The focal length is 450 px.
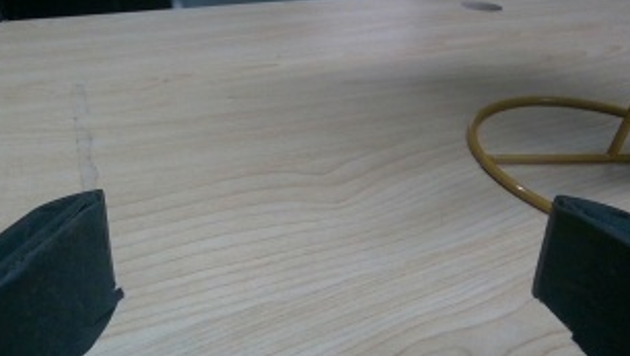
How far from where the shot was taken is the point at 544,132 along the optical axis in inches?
11.95

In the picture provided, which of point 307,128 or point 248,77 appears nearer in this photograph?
point 307,128

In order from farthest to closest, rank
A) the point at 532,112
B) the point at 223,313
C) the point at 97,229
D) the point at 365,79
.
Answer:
1. the point at 365,79
2. the point at 532,112
3. the point at 223,313
4. the point at 97,229

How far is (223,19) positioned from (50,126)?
0.26 metres

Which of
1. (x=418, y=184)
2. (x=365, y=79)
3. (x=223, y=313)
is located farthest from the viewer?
(x=365, y=79)

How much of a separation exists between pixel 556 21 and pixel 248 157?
45.5 cm

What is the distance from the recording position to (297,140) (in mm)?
276

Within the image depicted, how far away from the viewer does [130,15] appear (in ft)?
1.57

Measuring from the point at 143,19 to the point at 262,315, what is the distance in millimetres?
411

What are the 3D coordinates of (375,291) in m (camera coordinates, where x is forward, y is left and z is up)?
(0.180, -0.024, -0.046)

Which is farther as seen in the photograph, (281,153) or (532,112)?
(532,112)

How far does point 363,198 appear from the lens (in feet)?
0.76

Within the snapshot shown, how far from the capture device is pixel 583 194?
24.7cm

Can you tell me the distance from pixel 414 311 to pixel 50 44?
15.62 inches

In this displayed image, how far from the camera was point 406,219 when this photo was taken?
0.22 metres

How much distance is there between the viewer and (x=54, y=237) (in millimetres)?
67

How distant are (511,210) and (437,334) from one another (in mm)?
94

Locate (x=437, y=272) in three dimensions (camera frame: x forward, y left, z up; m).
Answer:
(0.192, -0.051, -0.040)

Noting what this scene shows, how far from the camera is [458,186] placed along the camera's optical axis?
246 mm

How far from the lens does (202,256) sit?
7.43 inches

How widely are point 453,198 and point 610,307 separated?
160 mm

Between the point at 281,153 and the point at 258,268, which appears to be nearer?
the point at 258,268

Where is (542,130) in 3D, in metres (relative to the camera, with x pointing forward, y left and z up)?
(0.307, -0.149, 0.031)
